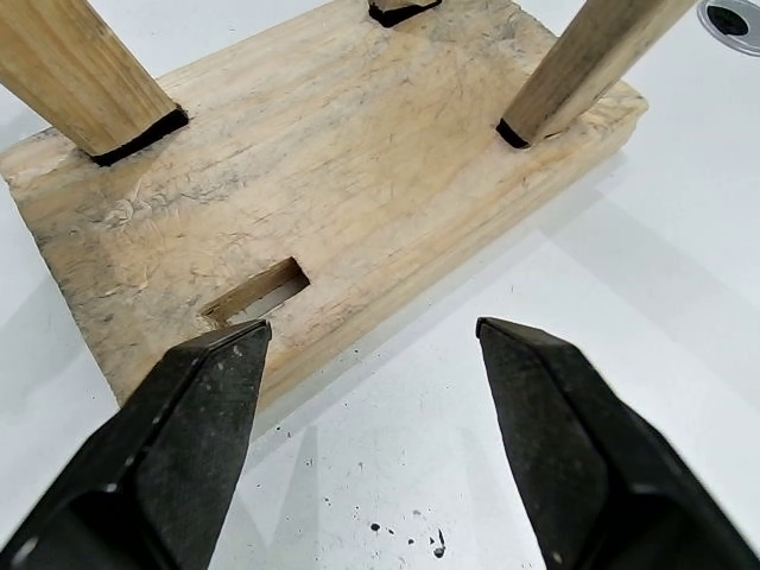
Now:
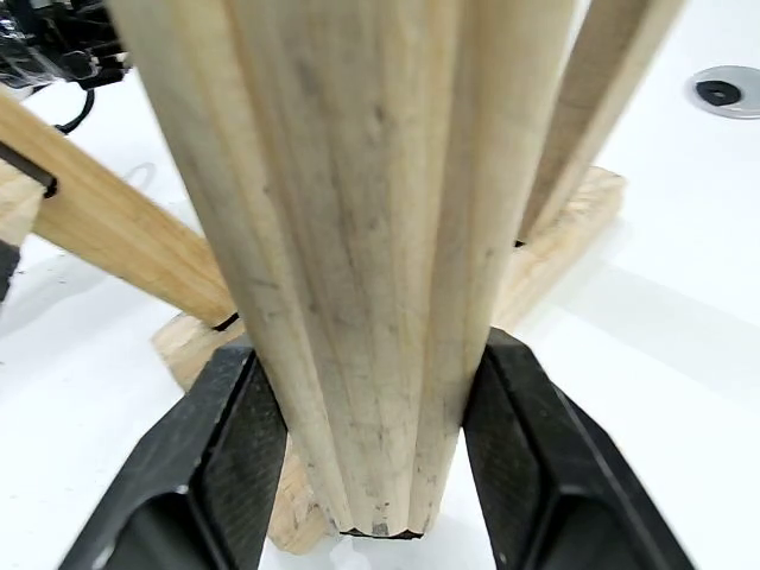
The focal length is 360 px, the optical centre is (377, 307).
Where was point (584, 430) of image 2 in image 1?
on the gripper
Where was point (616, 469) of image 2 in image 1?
on the gripper
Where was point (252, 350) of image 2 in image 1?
on the gripper
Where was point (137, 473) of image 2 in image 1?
on the gripper
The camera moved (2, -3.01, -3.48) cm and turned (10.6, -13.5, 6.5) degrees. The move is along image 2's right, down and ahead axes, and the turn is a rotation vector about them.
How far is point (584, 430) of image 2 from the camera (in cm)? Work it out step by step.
Match in image 1: it moves with the camera, so can't triangulate
Depth by eye ≈ 5.8 cm
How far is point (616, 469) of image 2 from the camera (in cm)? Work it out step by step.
Match in image 1: it moves with the camera, so can't triangulate
Depth by eye ≈ 5.6 cm
